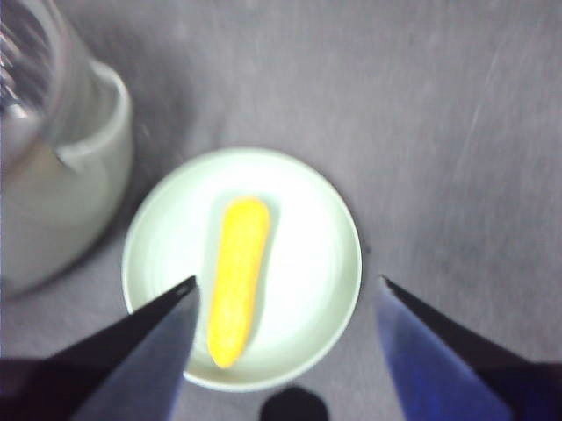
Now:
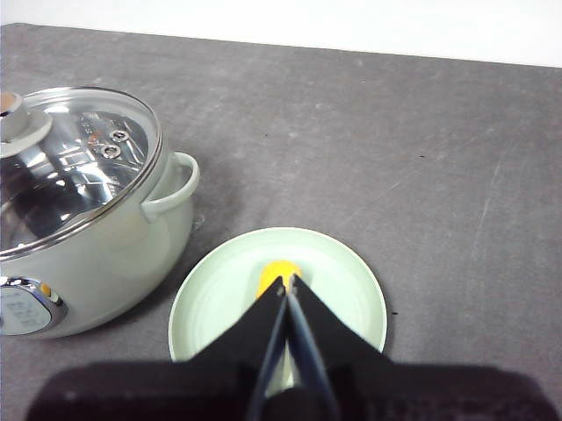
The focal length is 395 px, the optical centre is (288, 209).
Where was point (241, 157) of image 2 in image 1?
[185, 36]
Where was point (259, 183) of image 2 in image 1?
[211, 79]
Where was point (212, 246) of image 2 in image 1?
[162, 173]
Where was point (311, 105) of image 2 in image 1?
out of view
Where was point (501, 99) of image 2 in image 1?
out of view
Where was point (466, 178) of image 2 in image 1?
[460, 74]
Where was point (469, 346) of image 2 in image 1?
[441, 282]
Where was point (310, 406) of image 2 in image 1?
on the gripper
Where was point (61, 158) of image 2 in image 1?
out of view
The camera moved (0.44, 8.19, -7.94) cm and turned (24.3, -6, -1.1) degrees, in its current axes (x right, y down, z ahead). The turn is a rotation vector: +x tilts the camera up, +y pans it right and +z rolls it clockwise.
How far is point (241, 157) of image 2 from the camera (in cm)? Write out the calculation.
Same point in image 1: (185, 36)
Lens distortion: small
Without the rotation = (185, 36) rotated by (-24.3, 6, 1.1) degrees = (237, 214)
Parallax in y = 214 − 157 = 57 px
Pixels from centre = 214 − 209 = 5 px
Depth = (focal length × move down − pixels from centre × move ahead) / parallax = (395 × 8.19 − 5 × (-7.94)) / 57 = (3235.05 − (-39.7)) / 57 = 3274.75 / 57 = 57.5 cm
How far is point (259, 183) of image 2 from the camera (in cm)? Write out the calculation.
Same point in image 1: (211, 79)
Lens distortion: small
Without the rotation = (211, 79) rotated by (-24.3, 6, 1.1) degrees = (257, 251)
Parallax in y = 251 − 183 = 68 px
Pixels from centre = 251 − 209 = 42 px
Depth = (focal length × move down − pixels from centre × move ahead) / parallax = (395 × 8.19 − 42 × (-7.94)) / 68 = (3235.05 − (-333.48)) / 68 = 3568.53 / 68 = 52.5 cm
